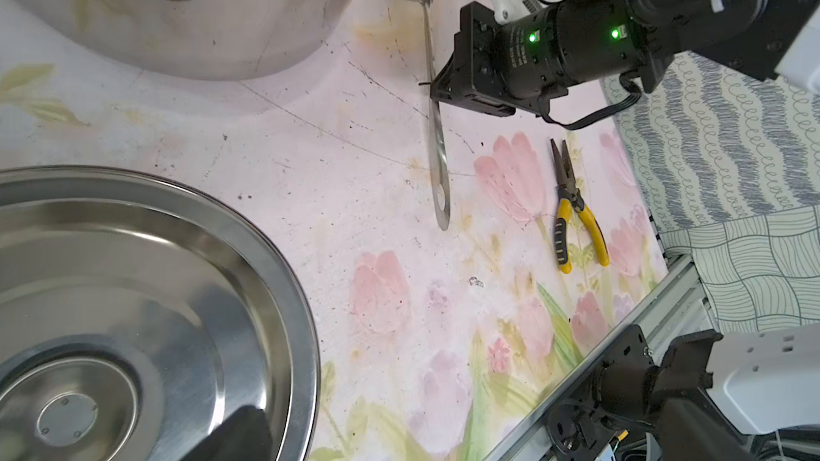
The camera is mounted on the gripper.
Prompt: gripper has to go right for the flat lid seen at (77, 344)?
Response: No.

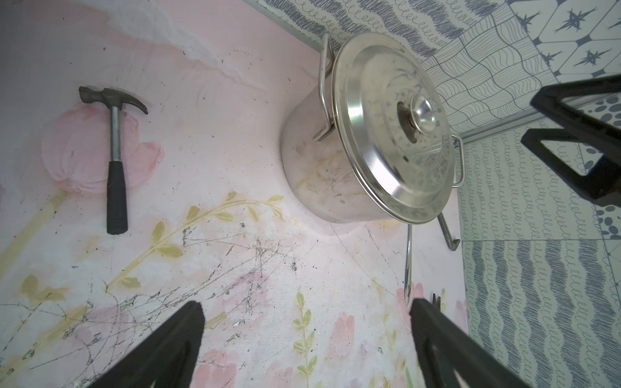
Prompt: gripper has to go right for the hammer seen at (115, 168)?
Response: No.

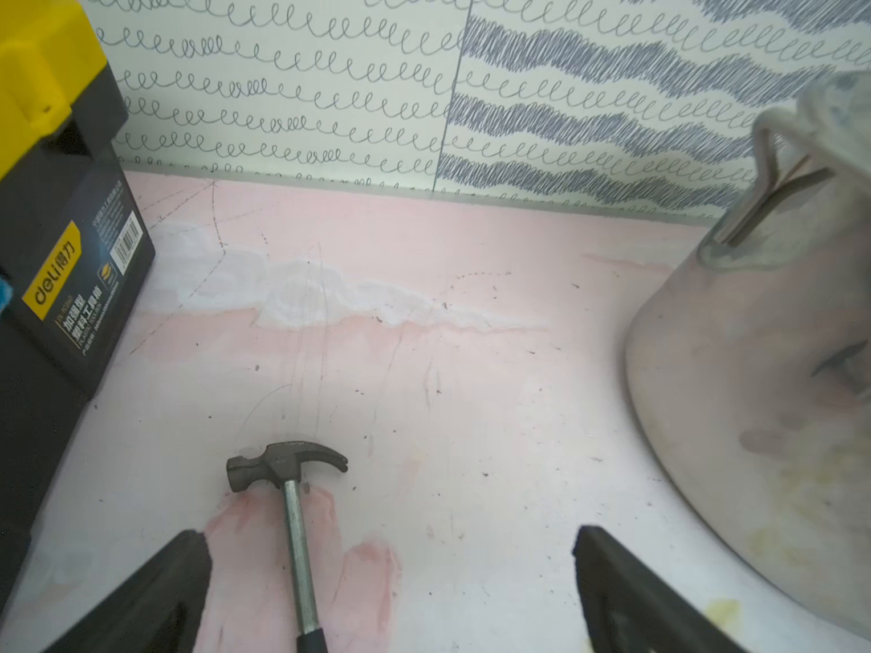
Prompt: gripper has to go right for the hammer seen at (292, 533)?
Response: No.

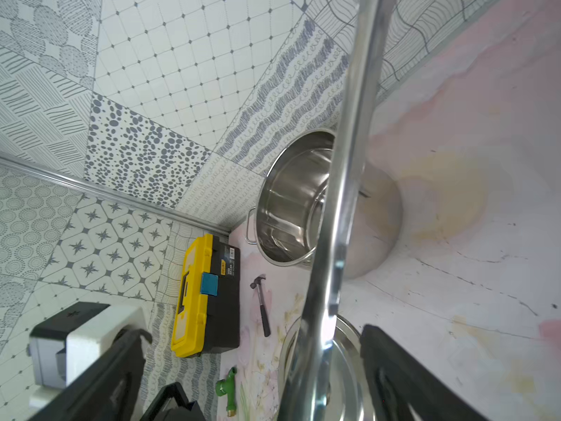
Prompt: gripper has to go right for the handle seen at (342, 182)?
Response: Yes.

